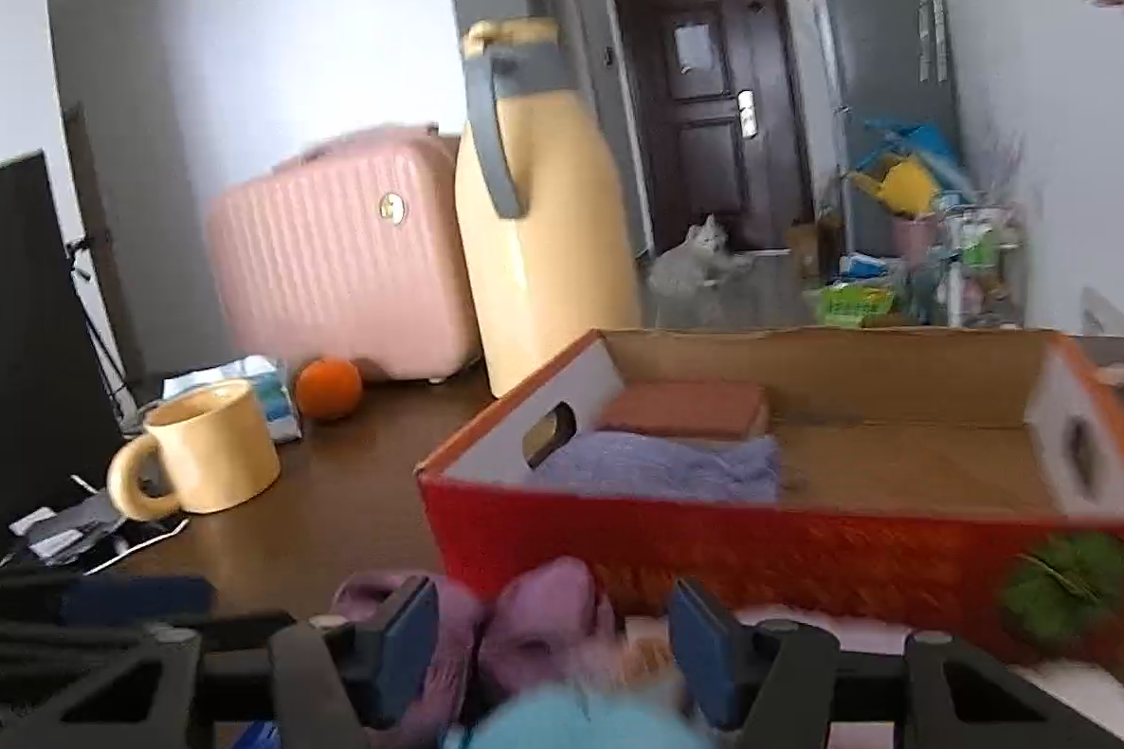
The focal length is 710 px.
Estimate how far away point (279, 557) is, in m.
0.418
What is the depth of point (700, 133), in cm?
435.8
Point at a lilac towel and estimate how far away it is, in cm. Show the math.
Location: (602, 462)
Opposite edges: (543, 462), (780, 471)
Size in the image = √((780 - 543)² + (471 - 462)²) = 237 px
True size ≈ 13.0 cm
Distance from the camera = focal length · true size / size in the image = 710 · 13.0 / 237 = 38.9 cm
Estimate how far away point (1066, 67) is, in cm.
109.1
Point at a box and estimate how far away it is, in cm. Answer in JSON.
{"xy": [970, 487], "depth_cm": 34.7}
